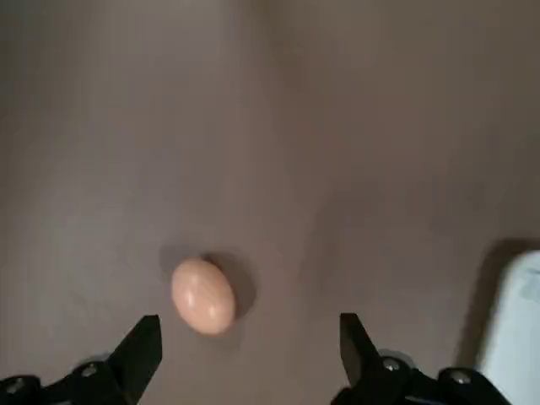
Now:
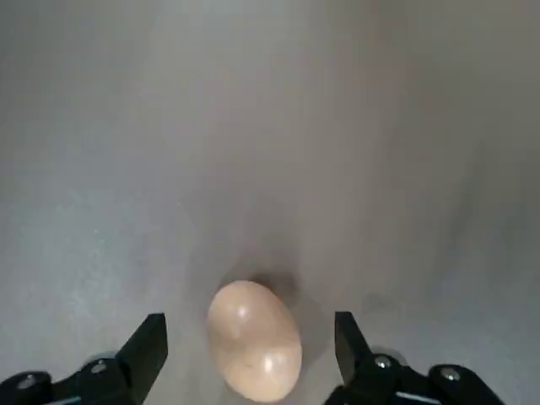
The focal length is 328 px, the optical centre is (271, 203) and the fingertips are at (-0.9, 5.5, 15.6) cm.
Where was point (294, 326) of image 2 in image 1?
[228, 286]
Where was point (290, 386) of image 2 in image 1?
[227, 323]
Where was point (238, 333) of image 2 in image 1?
[192, 294]
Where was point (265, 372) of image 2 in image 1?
[207, 316]
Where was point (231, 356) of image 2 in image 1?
[187, 306]
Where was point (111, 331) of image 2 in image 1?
[104, 308]
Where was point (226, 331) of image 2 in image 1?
[184, 293]
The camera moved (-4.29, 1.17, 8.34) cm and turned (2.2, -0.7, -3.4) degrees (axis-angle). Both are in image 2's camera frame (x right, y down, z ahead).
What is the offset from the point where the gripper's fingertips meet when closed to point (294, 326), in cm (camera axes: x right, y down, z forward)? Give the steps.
Same point in image 1: (228, 286)
Lens distortion: small
Without the rotation = (228, 286) rotated by (-2.2, 0.7, 3.4) degrees = (226, 297)
Shift in x = 226 - 294 = -68 px
Pixels from centre = 226 - 271 = -45 px
Depth = (focal length · move right - pixels from centre · move ahead) / shift = (328 · (-4.29) - (-45) · 8.34) / (-68) = (-1407.12 - (-375.3)) / (-68) = -1031.82 / (-68) = 15.2 cm
Right of the camera = (x - centre x) · depth / focal length = (294 - 271) · 15.2 / 328 = 1.1 cm
Down from the camera = (y - centre y) · depth / focal length = (326 - 203) · 15.2 / 328 = 5.7 cm
Offset = (right, down, depth) - fingertips = (1.1, 5.7, 15.2) - (-0.9, 5.5, 15.6) = (2.0, 0.2, -0.4) cm
Between the fingers? yes
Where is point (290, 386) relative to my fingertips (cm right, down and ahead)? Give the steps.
Same point in image 1: (227, 323)
Lens distortion: small
Without the rotation = (227, 323) rotated by (-2.2, 0.7, 3.4) degrees = (223, 335)
Shift in x = 223 - 290 = -67 px
Pixels from centre = 223 - 271 = -48 px
Depth = (focal length · move right - pixels from centre · move ahead) / shift = (328 · (-4.29) - (-48) · 8.34) / (-67) = (-1407.12 - (-400.32)) / (-67) = -1006.8 / (-67) = 15.0 cm
Right of the camera = (x - centre x) · depth / focal length = (290 - 271) · 15.0 / 328 = 0.9 cm
Down from the camera = (y - centre y) · depth / focal length = (386 - 203) · 15.0 / 328 = 8.4 cm
Offset = (right, down, depth) - fingertips = (0.9, 8.4, 15.0) - (-0.9, 5.5, 15.6) = (1.8, 2.9, -0.6) cm
Between the fingers? no
